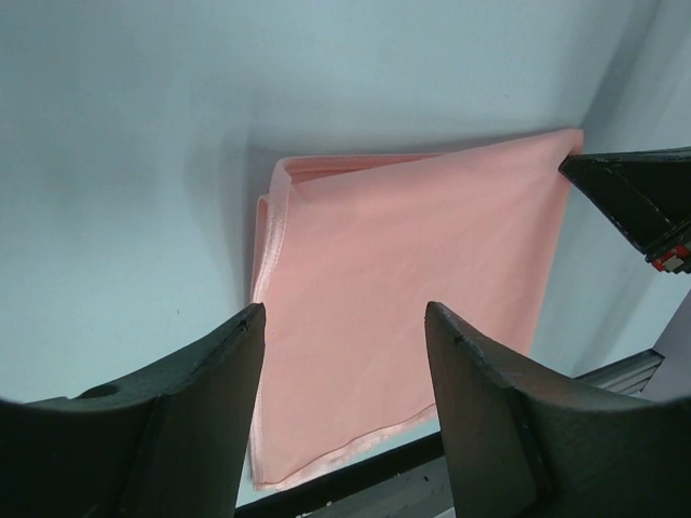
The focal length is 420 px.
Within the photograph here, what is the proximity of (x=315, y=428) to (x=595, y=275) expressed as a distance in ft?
1.075

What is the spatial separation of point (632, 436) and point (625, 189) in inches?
11.08

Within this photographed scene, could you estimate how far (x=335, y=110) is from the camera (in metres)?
0.194

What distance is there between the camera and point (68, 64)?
0.444ft

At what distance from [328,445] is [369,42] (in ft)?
0.903

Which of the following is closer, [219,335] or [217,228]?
[219,335]

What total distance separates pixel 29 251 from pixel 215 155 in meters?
0.077

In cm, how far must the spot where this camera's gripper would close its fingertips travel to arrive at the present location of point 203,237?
8.0

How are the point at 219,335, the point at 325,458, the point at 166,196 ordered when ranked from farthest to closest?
the point at 325,458
the point at 166,196
the point at 219,335

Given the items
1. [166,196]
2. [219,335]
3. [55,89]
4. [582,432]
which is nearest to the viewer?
[582,432]

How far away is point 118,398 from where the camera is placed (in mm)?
68

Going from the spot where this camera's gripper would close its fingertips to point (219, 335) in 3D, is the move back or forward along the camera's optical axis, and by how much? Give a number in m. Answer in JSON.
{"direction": "back", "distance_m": 0.037}

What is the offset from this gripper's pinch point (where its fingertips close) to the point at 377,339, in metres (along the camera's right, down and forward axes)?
(0.021, 0.035, 0.139)

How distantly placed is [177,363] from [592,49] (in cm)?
30.5

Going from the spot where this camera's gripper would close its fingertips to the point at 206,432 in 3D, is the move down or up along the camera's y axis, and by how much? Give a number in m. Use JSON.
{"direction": "down", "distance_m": 0.019}

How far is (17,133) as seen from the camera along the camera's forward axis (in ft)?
0.449

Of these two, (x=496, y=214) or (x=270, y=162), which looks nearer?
(x=270, y=162)

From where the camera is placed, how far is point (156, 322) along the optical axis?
0.642 ft

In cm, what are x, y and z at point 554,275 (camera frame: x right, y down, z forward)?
(18.8, 1.2, 38.5)

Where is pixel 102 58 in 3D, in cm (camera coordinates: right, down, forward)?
(-8.3, -6.8, 13.9)

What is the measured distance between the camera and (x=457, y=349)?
0.110m

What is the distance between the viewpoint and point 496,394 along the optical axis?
0.265ft

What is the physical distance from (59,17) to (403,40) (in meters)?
0.135

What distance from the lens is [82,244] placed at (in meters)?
0.163

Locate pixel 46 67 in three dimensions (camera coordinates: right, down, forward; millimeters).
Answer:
(-96, -62, 133)

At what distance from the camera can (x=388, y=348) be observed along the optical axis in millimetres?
299

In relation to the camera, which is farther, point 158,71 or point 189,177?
point 189,177
